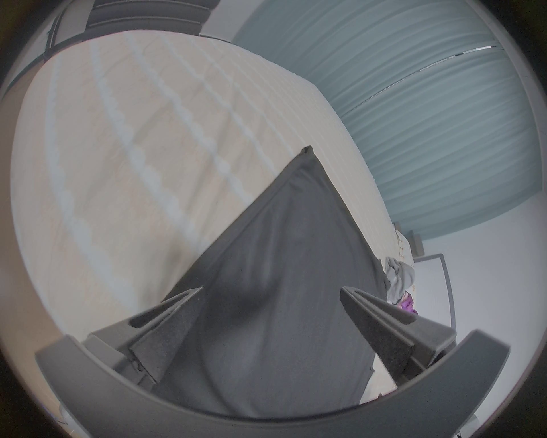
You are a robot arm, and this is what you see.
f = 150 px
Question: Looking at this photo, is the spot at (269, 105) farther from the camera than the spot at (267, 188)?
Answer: yep

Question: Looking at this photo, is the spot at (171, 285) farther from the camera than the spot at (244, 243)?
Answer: nope

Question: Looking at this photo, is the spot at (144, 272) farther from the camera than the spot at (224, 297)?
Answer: nope

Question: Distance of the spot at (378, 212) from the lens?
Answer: 73.0 centimeters

